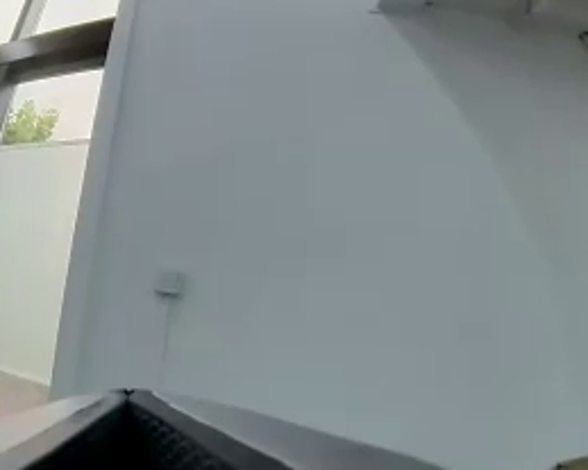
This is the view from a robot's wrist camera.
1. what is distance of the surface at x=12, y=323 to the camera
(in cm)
about 121.6 cm
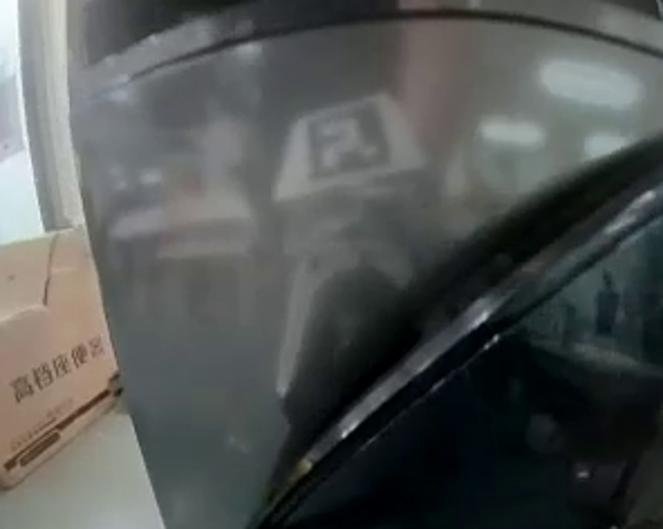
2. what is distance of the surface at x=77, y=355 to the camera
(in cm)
about 91.4 cm
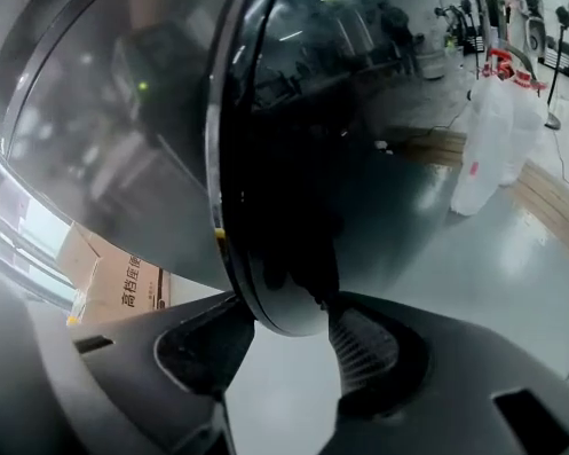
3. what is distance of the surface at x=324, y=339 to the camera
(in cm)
about 54.5 cm
